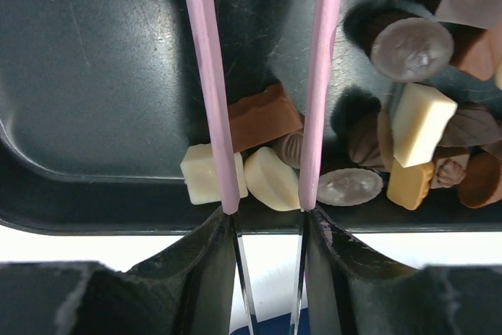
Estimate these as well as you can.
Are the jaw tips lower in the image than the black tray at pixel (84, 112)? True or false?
True.

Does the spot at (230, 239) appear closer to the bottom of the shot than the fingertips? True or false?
True.

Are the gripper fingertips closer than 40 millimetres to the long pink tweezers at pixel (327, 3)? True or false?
False

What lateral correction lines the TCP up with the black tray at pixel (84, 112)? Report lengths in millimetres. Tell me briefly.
For the black tray: 79 millimetres left.

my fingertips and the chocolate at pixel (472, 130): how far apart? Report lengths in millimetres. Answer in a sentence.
I estimate 97 millimetres.

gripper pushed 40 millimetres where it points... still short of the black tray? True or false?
False

